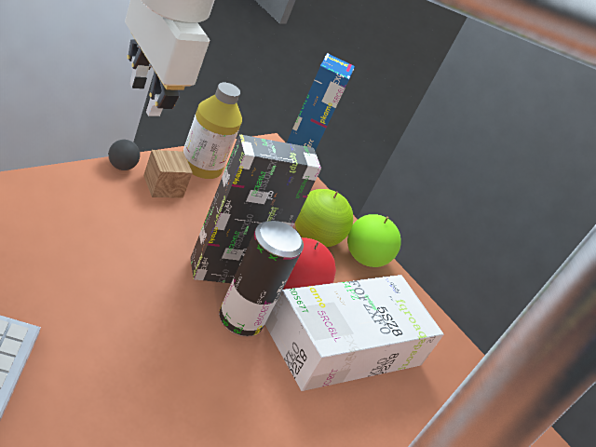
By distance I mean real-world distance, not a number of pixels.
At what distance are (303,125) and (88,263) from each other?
0.36 metres

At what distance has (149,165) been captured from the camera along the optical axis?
98.9cm

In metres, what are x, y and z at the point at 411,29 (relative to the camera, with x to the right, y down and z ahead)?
(0.550, -0.944, 3.770)

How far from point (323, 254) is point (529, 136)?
0.55 meters

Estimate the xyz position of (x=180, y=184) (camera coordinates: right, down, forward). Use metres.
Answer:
(-0.150, -0.049, 0.984)

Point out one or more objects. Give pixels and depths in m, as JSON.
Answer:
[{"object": "box", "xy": [250, 201], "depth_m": 0.834}, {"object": "bottle", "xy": [213, 132], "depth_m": 1.003}]

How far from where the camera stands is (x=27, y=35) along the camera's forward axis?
1.22 meters

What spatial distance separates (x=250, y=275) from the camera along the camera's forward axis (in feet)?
2.65

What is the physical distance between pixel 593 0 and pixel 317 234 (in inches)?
24.86

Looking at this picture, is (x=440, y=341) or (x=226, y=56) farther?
(x=226, y=56)

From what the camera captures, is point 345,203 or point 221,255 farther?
point 345,203

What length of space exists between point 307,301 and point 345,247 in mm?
212

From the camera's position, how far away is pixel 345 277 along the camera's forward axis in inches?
39.51

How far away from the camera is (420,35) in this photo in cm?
375.1

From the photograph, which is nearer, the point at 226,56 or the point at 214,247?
the point at 214,247

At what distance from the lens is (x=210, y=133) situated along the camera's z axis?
39.53 inches

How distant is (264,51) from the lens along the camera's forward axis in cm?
302.5

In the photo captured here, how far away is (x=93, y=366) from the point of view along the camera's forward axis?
0.76 metres
